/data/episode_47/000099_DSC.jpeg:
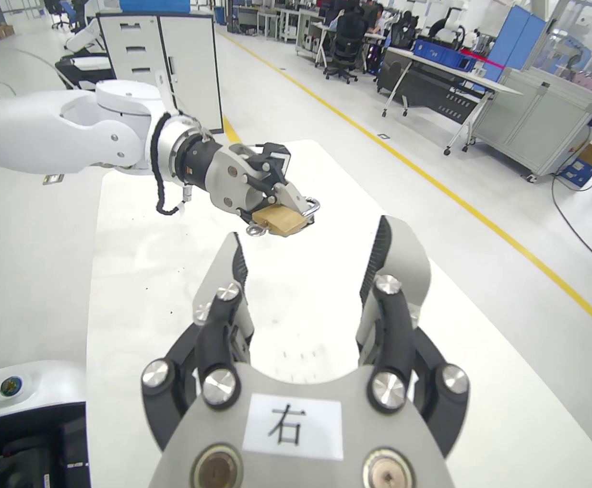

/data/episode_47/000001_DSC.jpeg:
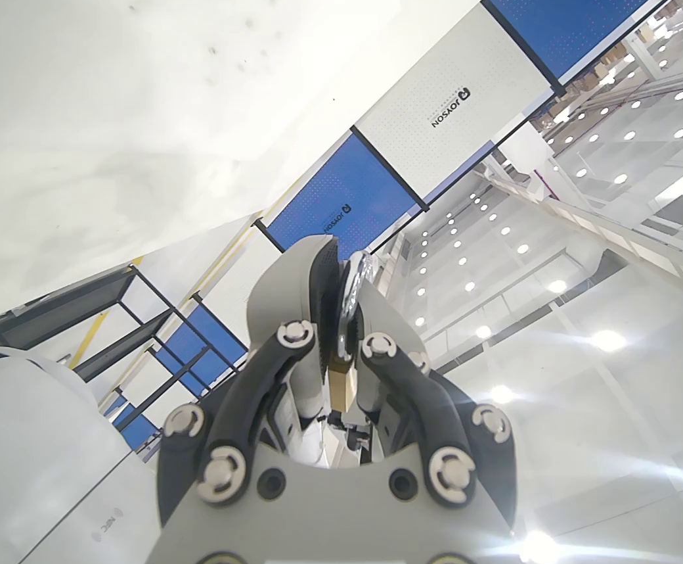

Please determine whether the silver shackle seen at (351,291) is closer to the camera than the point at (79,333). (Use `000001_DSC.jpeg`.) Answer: Yes
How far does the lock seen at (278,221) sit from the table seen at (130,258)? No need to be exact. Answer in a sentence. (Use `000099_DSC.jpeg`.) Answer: Between the table seen at (130,258) and the lock seen at (278,221), the distance is 35 cm.
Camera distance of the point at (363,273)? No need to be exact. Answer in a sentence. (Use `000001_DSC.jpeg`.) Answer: The depth at the point at (363,273) is 12 cm.
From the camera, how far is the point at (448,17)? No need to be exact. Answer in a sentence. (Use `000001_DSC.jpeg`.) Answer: From the lens, the point at (448,17) is about 39 cm away.
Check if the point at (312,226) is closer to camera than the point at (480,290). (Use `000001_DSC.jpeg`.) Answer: Yes
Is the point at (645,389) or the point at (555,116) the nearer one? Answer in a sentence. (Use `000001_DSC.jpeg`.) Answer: Between the point at (555,116) and the point at (645,389), the nearer to the camera turns out to be the point at (645,389).
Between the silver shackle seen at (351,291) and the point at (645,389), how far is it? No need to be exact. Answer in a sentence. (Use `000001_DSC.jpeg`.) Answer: The real-world distance between the point at (645,389) and the silver shackle seen at (351,291) is approximately 549 cm.
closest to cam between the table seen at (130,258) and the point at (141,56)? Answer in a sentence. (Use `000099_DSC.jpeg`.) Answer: Comparing the table seen at (130,258) and the point at (141,56), the smaller distance from the camera belongs to the table seen at (130,258).
